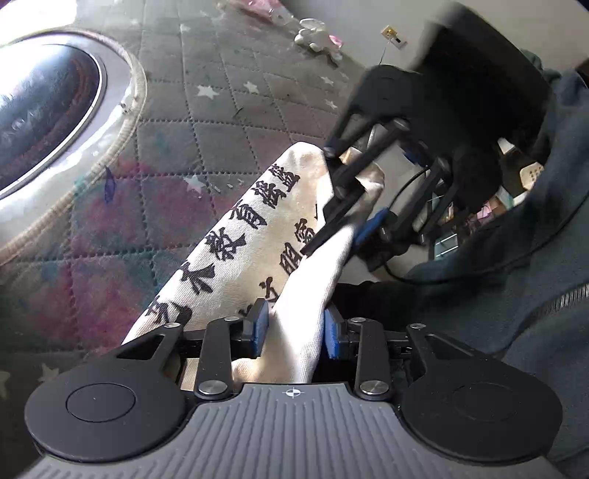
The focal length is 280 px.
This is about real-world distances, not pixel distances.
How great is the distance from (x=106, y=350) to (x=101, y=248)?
60mm

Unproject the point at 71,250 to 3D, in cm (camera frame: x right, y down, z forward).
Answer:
(-13.2, 0.5, 12.4)

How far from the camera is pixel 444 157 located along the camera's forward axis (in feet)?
0.505

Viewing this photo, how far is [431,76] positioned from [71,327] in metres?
0.269

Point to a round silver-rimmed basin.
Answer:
(43, 110)

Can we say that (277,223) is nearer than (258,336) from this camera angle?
No

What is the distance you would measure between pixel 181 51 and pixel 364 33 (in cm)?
190.2

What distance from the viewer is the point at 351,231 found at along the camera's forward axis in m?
0.178

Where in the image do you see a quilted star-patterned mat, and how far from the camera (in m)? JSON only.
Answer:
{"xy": [228, 98], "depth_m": 0.245}

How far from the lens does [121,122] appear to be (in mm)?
173

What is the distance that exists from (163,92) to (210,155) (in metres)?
0.087

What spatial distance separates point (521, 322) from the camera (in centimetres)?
13.7

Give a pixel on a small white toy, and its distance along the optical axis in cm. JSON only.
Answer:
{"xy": [316, 37], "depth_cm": 41.2}

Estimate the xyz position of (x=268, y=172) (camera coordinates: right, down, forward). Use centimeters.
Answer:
(-1.9, -5.4, 21.0)

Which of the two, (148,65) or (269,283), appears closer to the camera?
(269,283)

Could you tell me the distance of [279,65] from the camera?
330 mm

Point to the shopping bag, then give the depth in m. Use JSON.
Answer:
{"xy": [235, 254], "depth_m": 0.170}

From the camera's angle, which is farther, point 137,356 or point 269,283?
point 269,283

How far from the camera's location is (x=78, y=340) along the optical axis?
10.8cm

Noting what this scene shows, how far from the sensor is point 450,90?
142mm

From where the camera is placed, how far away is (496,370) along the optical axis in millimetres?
53
